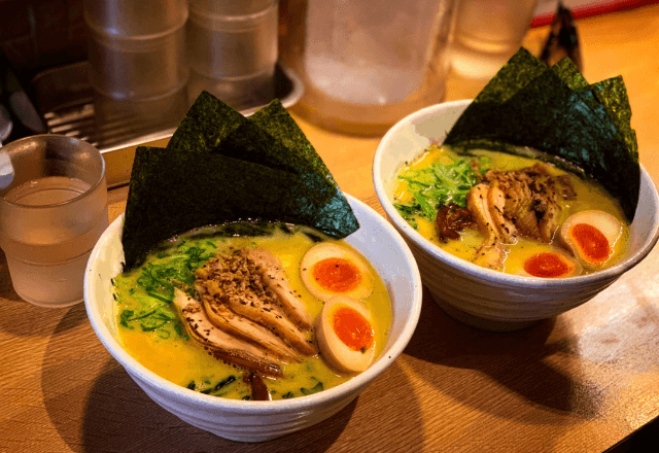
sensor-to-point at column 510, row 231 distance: 722 mm.
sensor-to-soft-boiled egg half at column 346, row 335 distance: 617 mm.
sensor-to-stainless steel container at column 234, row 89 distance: 901 mm.
